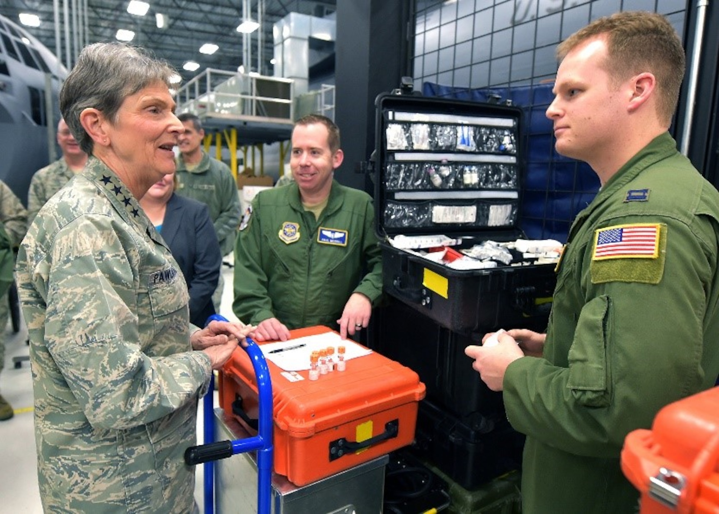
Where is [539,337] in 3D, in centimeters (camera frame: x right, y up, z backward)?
(48, -21, -127)

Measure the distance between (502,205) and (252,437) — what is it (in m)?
1.49

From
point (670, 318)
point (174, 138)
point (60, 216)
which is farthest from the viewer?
point (174, 138)

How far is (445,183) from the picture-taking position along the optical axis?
6.77ft

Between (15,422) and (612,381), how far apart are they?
10.8ft

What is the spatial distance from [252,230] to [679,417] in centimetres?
178

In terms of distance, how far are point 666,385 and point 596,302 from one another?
0.53 ft

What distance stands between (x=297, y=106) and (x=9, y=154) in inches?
254

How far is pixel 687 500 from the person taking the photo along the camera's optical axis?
44 centimetres

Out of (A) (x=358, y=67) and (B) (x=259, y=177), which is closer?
(A) (x=358, y=67)

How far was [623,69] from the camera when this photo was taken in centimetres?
91

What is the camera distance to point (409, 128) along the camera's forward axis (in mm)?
1944

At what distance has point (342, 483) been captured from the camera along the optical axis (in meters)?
1.32

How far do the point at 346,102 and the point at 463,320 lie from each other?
1.88 m

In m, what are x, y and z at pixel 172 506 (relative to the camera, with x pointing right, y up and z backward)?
(-0.45, -0.60, -1.14)

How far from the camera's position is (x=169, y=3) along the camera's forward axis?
49.4 ft

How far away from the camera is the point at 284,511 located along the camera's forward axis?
48.8 inches

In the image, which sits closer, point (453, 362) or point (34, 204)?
point (453, 362)

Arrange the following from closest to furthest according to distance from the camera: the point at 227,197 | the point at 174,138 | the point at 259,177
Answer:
the point at 174,138, the point at 227,197, the point at 259,177

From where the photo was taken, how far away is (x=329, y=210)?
2041 mm

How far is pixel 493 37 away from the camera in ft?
7.97

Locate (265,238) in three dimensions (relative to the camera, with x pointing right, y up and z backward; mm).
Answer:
(-400, 80, -2033)
